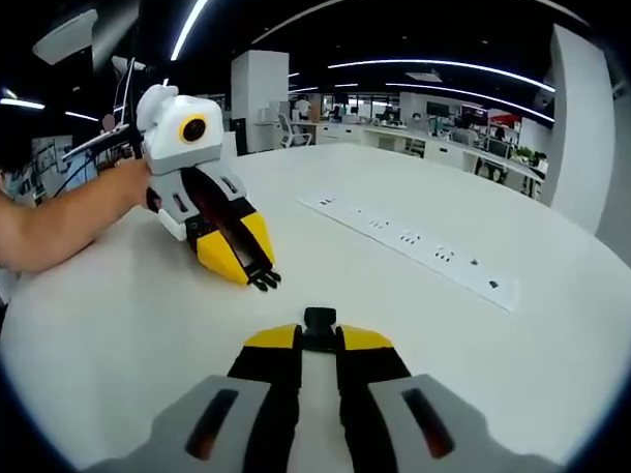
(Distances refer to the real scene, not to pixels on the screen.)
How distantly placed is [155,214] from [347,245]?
0.29 m

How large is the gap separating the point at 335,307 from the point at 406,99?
5.71 m

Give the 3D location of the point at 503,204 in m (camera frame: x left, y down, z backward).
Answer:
(-0.407, -0.067, -0.339)

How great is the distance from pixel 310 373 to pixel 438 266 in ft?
0.48

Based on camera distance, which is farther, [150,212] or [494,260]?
[150,212]

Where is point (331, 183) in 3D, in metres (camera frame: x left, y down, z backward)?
(-0.028, -0.093, -0.378)

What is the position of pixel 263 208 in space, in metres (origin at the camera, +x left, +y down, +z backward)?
(0.070, -0.037, -0.286)

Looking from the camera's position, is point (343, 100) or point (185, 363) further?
point (343, 100)

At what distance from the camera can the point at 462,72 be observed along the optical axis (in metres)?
2.97

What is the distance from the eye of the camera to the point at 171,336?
0.11 metres

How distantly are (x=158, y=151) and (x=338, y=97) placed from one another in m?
5.64

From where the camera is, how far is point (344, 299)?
0.496 feet

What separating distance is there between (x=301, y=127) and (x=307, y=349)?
11.619ft

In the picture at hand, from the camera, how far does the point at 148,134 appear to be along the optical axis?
5.46 inches

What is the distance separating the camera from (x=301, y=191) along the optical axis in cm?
33.7

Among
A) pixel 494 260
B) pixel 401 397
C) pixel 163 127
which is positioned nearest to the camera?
pixel 401 397

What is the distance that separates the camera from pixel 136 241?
210mm

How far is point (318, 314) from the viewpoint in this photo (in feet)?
0.42

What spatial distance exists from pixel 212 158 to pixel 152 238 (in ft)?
0.43

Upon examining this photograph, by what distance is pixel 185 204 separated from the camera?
15.8cm

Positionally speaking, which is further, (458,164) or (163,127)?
(458,164)

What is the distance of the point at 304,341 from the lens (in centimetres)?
11.4

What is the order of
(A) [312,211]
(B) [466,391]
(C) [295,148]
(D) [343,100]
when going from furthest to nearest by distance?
1. (D) [343,100]
2. (C) [295,148]
3. (A) [312,211]
4. (B) [466,391]
